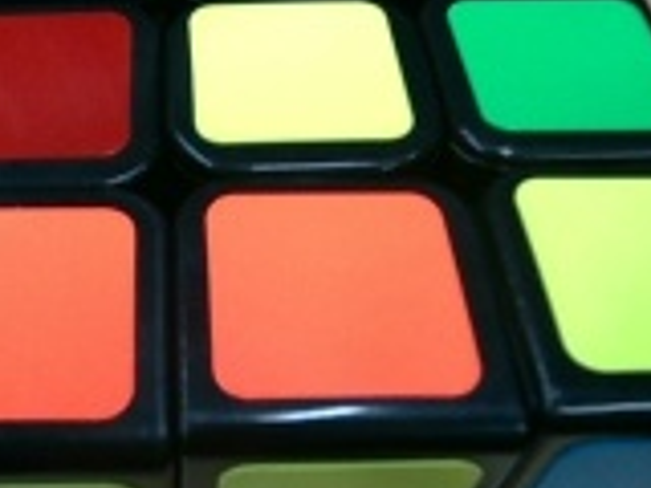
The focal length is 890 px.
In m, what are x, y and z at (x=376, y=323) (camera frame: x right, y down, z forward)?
(0.003, 0.005, 0.053)

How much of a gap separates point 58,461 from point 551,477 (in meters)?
0.030

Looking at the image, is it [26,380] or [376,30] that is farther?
[376,30]

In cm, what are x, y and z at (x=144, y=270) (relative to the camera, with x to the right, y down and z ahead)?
(-1.1, 0.2, 5.3)

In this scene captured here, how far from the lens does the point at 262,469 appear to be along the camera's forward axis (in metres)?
0.051

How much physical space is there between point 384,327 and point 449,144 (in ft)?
0.055

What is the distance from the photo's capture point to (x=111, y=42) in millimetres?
66

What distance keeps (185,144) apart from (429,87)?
0.018 metres

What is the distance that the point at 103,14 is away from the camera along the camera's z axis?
68 millimetres

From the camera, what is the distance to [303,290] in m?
0.054

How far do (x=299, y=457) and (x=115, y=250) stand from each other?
1.7 cm

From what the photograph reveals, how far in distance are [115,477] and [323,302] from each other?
0.053 ft

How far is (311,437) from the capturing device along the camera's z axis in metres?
0.050

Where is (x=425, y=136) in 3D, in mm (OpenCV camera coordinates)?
(7, -7, 63)

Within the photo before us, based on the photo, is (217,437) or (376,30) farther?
(376,30)

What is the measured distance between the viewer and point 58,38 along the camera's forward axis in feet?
0.217

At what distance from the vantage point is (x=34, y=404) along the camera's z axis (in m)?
0.047

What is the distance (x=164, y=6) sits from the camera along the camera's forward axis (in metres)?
0.071

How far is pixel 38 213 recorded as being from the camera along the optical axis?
55mm
